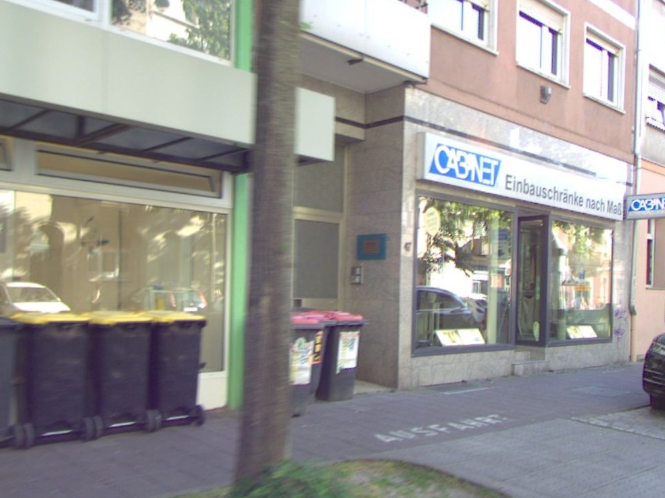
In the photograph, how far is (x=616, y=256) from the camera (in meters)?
14.5

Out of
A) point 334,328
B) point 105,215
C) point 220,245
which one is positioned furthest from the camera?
point 105,215

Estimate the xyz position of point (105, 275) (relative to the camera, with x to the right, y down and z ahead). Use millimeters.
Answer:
(-3339, 373, 9567)

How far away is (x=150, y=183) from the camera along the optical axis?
6.78m

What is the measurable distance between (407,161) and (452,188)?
106cm

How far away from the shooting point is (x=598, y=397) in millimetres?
9573

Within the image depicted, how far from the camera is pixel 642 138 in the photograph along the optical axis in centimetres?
1550

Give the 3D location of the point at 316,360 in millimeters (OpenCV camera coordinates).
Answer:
(-195, 1267, 7903)

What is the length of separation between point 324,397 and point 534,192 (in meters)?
5.67

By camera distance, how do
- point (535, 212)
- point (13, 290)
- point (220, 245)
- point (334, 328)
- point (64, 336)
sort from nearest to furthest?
1. point (64, 336)
2. point (220, 245)
3. point (334, 328)
4. point (13, 290)
5. point (535, 212)

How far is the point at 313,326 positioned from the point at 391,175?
3372 mm

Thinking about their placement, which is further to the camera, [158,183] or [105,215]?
[105,215]

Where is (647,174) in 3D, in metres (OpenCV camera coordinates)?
(6.92, -1.56, 15.66)

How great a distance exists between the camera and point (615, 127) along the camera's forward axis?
14647mm

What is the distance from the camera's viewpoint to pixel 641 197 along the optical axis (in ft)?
48.0

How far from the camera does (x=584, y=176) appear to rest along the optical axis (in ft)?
43.0

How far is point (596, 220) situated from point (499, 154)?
3.89m

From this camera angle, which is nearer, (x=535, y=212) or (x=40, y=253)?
(x=40, y=253)

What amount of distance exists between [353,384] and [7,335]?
4.48 metres

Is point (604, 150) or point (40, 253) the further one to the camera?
point (604, 150)

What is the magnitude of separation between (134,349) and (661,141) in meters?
14.4

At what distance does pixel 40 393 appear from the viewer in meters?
5.28

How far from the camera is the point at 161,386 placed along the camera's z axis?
6.13 metres
